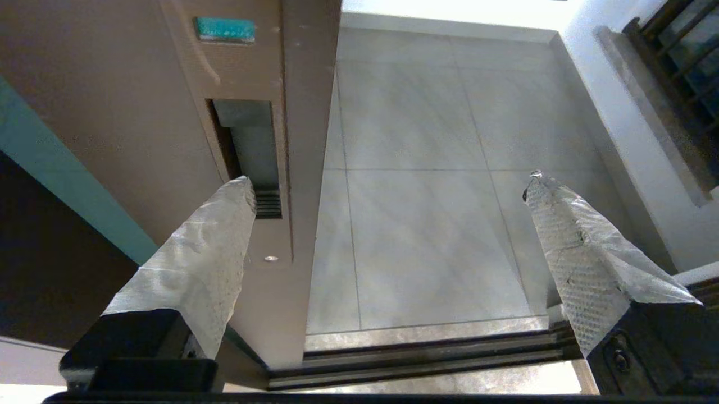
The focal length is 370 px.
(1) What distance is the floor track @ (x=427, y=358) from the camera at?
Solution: approximately 1.20 metres
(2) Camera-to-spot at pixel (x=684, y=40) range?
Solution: approximately 1.54 metres
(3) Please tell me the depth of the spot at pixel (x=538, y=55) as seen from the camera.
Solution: approximately 1.93 metres
